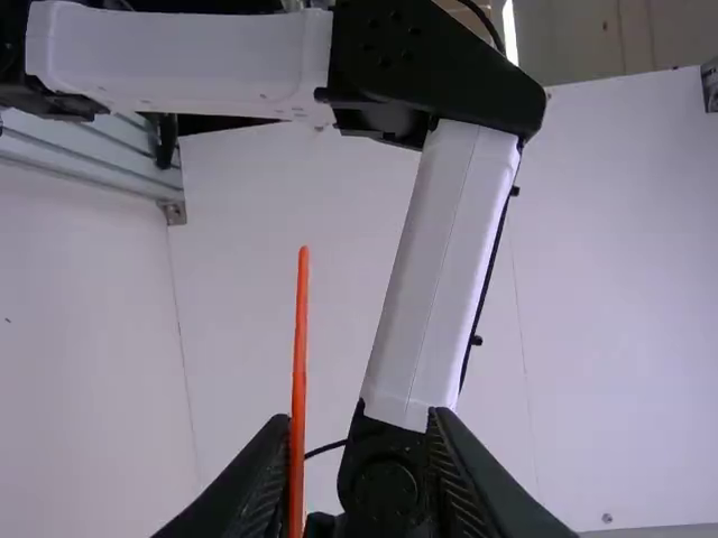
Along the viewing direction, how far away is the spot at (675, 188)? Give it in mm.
735 millimetres

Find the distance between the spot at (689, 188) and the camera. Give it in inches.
28.9 inches

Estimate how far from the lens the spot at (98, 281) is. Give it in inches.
23.2 inches

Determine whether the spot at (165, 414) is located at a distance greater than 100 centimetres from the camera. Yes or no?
No

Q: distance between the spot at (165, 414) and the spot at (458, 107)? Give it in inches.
27.2 inches

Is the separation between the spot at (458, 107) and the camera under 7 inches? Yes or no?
No

